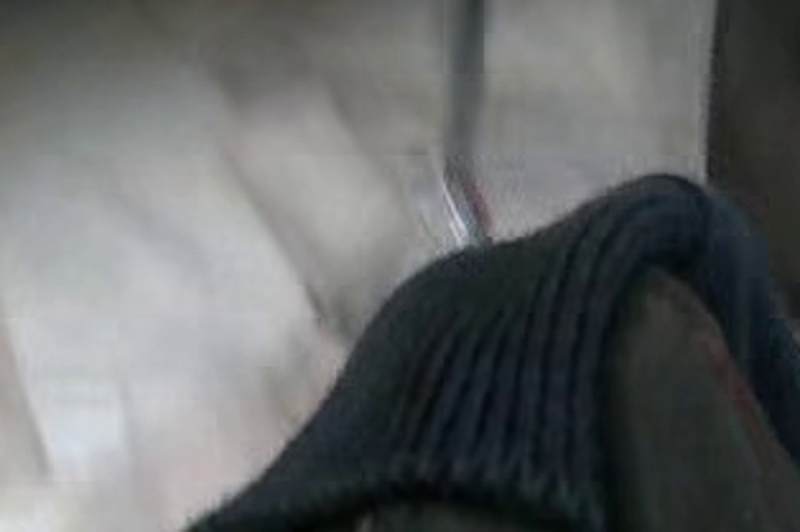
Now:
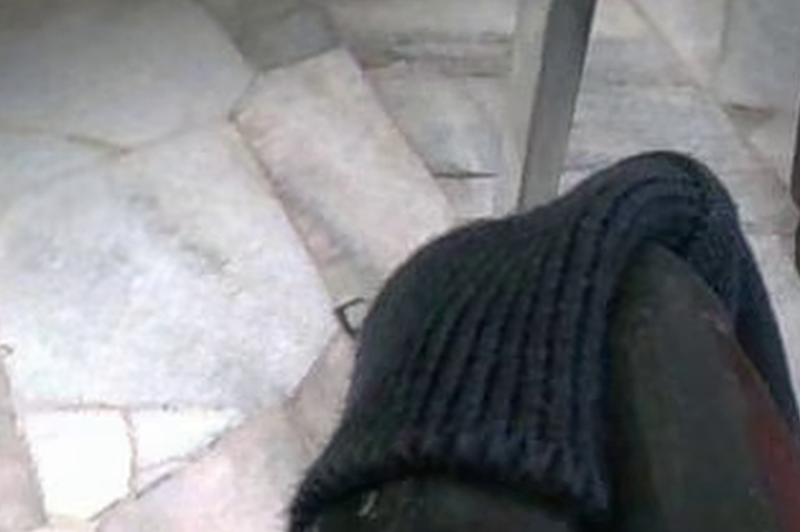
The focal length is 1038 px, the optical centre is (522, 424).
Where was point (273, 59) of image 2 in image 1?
[250, 90]
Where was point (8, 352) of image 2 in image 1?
[12, 330]
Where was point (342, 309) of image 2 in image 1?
[315, 295]
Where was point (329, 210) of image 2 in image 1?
[301, 210]
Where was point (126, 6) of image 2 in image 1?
[118, 49]
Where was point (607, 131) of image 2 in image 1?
[545, 143]
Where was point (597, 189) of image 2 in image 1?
on the gripper
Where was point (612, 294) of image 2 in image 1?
on the gripper
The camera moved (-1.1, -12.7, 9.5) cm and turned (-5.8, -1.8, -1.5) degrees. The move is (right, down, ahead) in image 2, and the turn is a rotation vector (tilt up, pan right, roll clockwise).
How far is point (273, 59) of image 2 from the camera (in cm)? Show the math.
In image 1: (250, 90)
Lens distortion: small
With the camera's turn undone = (250, 90) rotated by (5.8, 1.8, 1.5) degrees = (285, -34)
Shift in y = -34 - 59 = -93 px
Pixels from centre = -34 - 424 = -458 px
Depth = (focal length * move down - pixels from centre * move ahead) / shift = (1038 * (-12.7) - (-458) * 9.5) / (-93) = (-13182.6 - (-4351)) / (-93) = -8831.6 / (-93) = 95.0 cm
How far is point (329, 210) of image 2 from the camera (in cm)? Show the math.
In image 1: (301, 210)
Lens distortion: small
With the camera's turn undone = (301, 210) rotated by (5.8, 1.8, 1.5) degrees = (337, 94)
Shift in y = 94 - 210 = -116 px
Pixels from centre = 94 - 424 = -330 px
Depth = (focal length * move down - pixels from centre * move ahead) / shift = (1038 * (-12.7) - (-330) * 9.5) / (-116) = (-13182.6 - (-3135)) / (-116) = -10047.6 / (-116) = 86.6 cm
